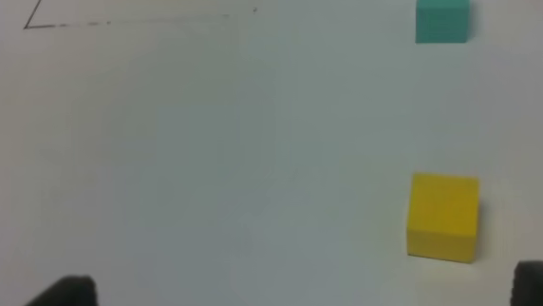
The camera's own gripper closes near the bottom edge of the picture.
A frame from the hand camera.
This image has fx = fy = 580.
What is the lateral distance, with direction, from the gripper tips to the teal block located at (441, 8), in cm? right 13.3
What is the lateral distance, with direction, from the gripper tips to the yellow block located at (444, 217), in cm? right 10.3
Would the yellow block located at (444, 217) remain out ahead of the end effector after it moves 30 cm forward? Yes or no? no
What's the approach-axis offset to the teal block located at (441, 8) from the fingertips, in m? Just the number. 0.355
